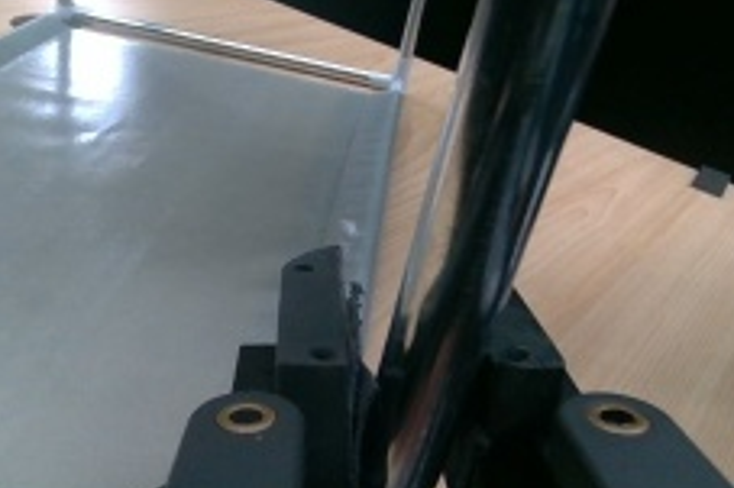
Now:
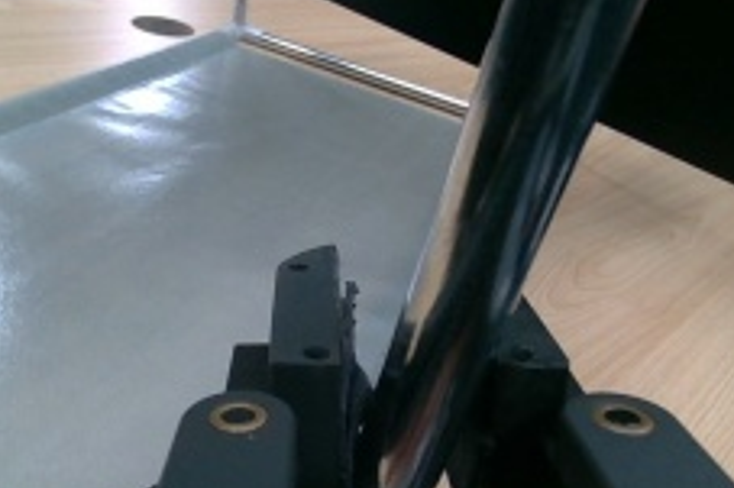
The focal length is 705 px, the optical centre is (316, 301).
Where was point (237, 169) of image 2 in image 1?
[114, 176]
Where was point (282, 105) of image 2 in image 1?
[173, 101]
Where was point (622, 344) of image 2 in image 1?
hidden
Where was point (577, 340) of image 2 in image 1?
hidden
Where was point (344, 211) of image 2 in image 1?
[230, 214]
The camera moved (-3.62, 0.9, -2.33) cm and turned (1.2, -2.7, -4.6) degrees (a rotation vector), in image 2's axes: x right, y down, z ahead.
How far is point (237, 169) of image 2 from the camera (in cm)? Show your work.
In image 1: (114, 176)
Lens distortion: small
Corrected for the turn = (114, 176) rotated by (-1.2, 2.7, 4.6) degrees = (160, 178)
Shift in x = 160 - 237 = -77 px
Pixels from centre = 160 - 316 = -156 px
Depth = (focal length · move right - pixels from centre · move ahead) / shift = (705 · (-3.62) - (-156) · (-2.33)) / (-77) = (-2552.1 - 363.48) / (-77) = -2915.58 / (-77) = 37.9 cm
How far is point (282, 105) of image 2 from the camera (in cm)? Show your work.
In image 1: (173, 101)
Lens distortion: small
Corrected for the turn = (173, 101) rotated by (-1.2, 2.7, 4.6) degrees = (224, 109)
Shift in x = 224 - 282 = -58 px
Pixels from centre = 224 - 316 = -92 px
Depth = (focal length · move right - pixels from centre · move ahead) / shift = (705 · (-3.62) - (-92) · (-2.33)) / (-58) = (-2552.1 - 214.36) / (-58) = -2766.46 / (-58) = 47.7 cm
